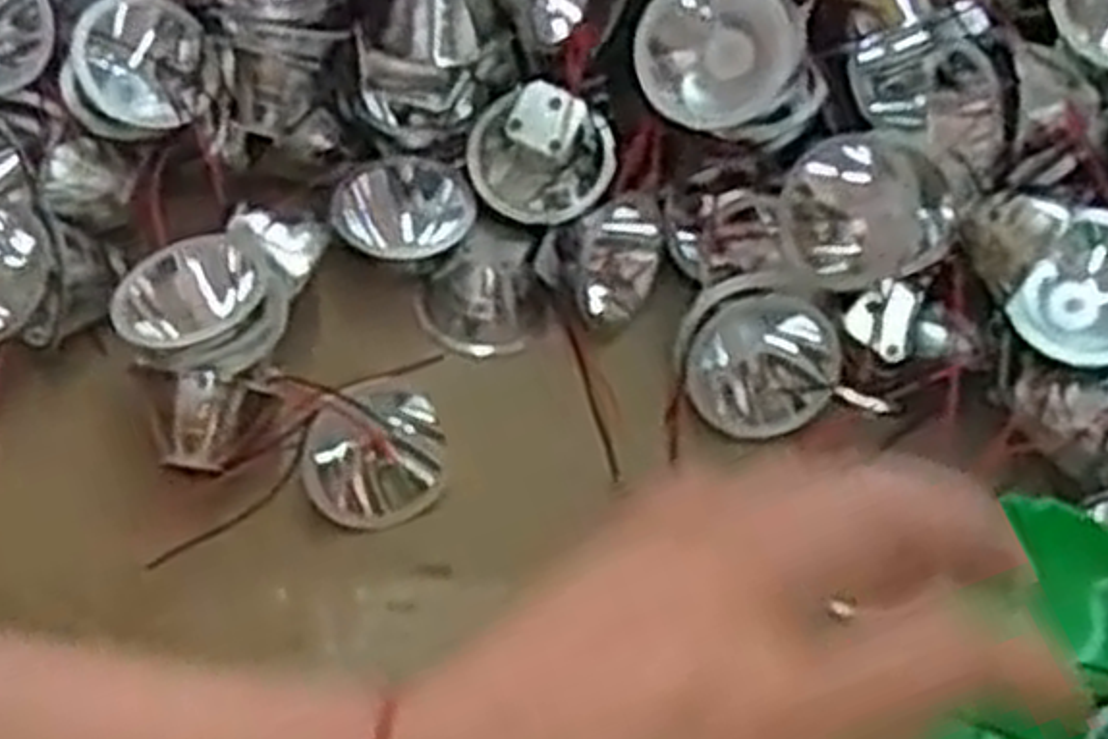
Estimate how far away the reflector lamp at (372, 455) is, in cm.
43.2
